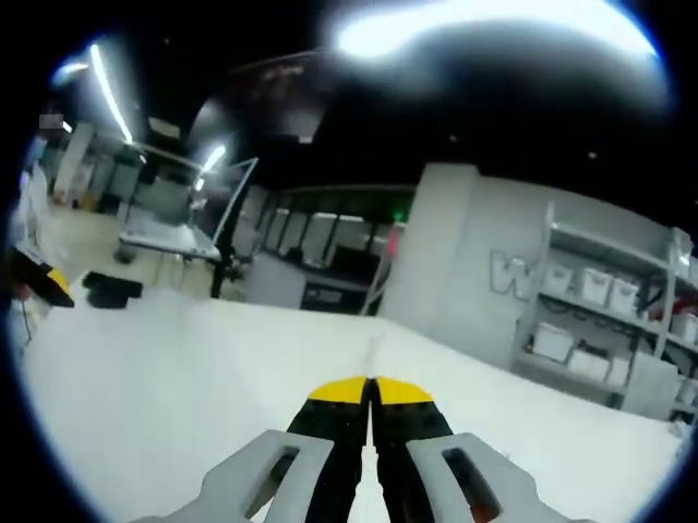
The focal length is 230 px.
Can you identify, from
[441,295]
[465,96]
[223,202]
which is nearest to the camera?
[223,202]

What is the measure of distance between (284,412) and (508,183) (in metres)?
3.180

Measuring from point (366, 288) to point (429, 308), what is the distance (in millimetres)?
788

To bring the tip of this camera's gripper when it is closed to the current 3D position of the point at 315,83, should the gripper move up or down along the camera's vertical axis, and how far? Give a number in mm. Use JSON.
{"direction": "up", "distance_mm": 527}

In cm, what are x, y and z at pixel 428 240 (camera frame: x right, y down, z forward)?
(76.9, -37.6, 271.0)

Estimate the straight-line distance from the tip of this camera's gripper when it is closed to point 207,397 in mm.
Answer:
241

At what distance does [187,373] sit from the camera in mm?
222

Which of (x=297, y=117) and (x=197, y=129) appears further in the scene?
(x=197, y=129)

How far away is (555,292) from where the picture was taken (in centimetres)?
142.2

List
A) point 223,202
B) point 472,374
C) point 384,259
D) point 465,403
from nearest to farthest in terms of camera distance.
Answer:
point 465,403
point 223,202
point 472,374
point 384,259

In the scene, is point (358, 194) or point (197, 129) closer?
point (197, 129)

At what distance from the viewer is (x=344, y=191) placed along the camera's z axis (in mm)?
4248

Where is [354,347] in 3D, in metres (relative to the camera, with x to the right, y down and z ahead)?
(-0.025, 0.203, 0.595)

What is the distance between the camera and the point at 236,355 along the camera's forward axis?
0.331m

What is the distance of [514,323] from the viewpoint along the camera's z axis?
7.036ft

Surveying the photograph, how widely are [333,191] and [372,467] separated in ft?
15.202

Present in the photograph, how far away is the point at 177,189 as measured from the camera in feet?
10.694

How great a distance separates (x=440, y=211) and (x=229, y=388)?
2825 millimetres

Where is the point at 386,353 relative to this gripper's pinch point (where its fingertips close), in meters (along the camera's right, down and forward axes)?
(0.052, 0.179, 0.499)

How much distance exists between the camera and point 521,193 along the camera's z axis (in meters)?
2.280

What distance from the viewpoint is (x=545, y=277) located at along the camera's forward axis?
5.365 feet

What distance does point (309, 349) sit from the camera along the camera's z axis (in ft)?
1.585

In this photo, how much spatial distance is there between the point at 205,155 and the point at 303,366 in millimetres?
4878

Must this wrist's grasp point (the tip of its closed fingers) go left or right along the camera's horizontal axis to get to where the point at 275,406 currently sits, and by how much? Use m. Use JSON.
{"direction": "left", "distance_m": 0.129}

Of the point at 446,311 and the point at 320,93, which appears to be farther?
the point at 446,311

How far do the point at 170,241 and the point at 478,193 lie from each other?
3.074 meters

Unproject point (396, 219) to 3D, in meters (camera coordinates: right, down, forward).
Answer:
(0.491, -0.798, 3.477)
